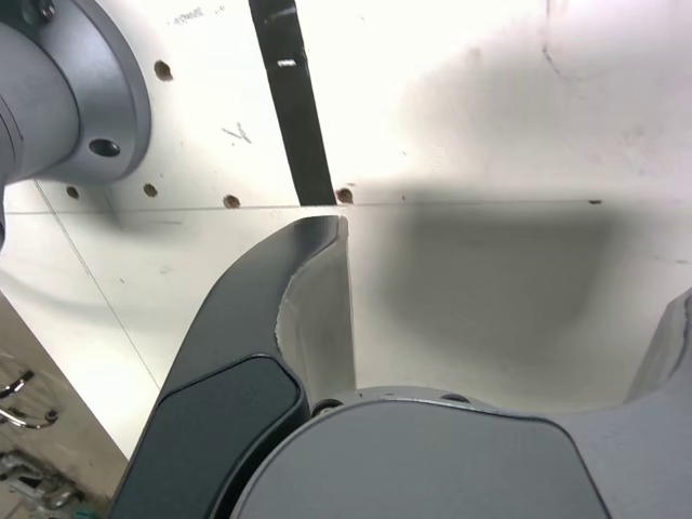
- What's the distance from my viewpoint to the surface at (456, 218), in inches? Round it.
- 8 inches.
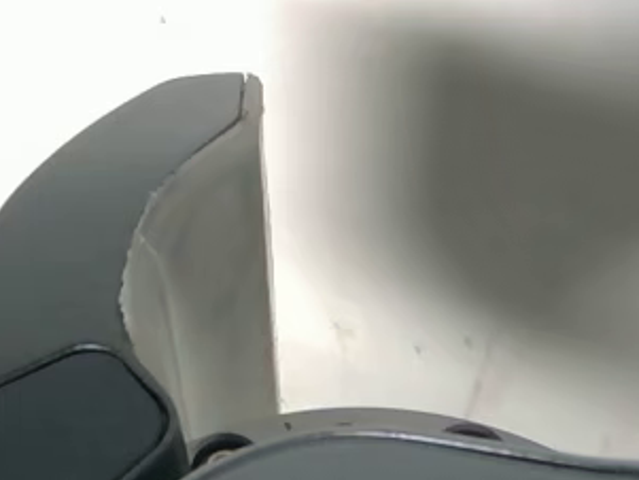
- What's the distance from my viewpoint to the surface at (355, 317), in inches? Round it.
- 11 inches.
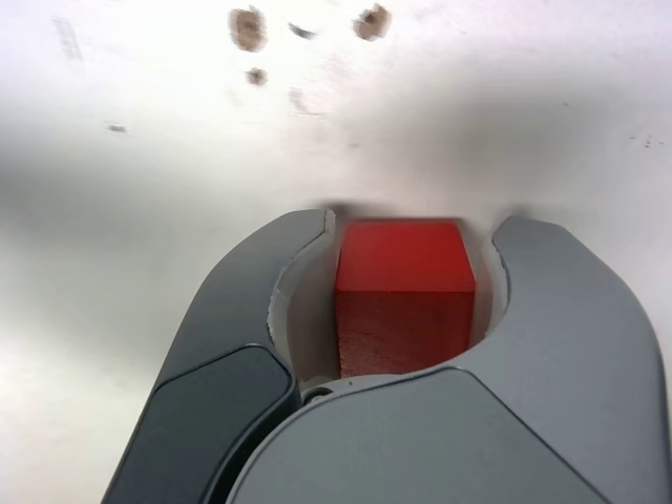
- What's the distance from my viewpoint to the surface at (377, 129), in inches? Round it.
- 6 inches.
